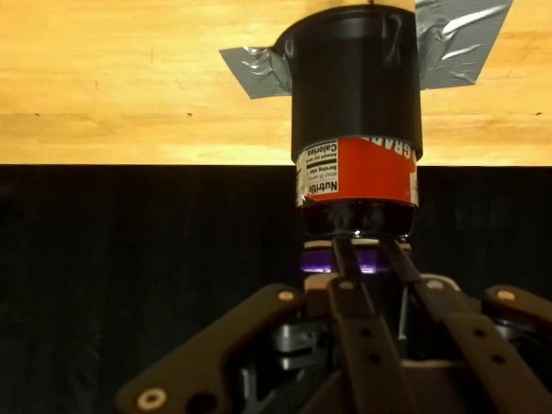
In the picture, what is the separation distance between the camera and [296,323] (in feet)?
0.386

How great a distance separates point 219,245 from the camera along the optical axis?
0.722 meters

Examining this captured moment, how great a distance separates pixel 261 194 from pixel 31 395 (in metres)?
0.517

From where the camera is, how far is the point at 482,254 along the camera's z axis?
678mm

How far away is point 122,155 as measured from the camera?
487mm

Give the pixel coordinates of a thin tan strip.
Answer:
(316, 244)

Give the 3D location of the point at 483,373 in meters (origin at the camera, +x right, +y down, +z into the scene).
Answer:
(0.041, 0.033, 0.082)

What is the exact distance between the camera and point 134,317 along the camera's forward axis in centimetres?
72.1

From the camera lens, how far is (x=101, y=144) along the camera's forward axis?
453 millimetres

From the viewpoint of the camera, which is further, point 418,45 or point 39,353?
point 39,353

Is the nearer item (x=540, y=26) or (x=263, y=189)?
(x=540, y=26)

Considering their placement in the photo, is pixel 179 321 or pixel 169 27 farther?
pixel 179 321

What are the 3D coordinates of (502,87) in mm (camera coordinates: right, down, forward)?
(171, -91, 314)

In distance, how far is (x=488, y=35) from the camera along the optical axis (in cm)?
25.2

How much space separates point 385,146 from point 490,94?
15.8cm

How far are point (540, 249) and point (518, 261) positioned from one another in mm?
42

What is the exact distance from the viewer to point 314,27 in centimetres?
23.6

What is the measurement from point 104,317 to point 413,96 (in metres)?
0.662
